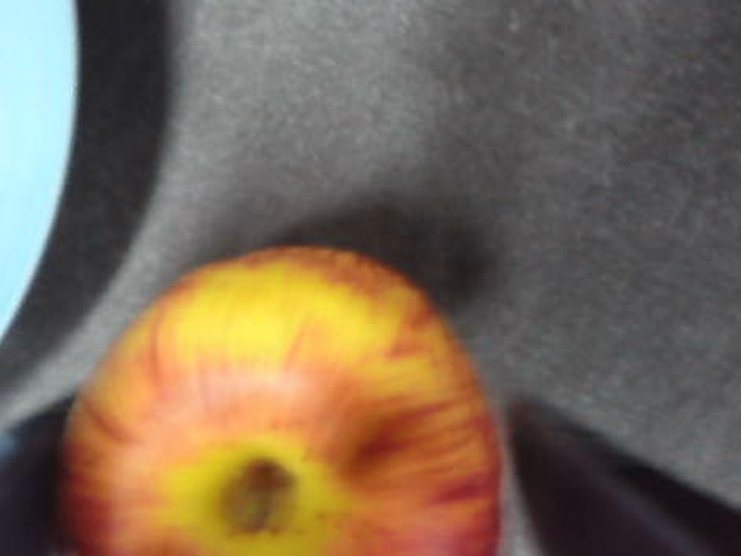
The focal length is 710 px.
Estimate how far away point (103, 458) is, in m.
0.099
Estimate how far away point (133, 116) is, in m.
0.153
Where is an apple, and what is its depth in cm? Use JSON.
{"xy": [280, 438], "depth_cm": 9.4}
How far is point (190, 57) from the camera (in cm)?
15.2
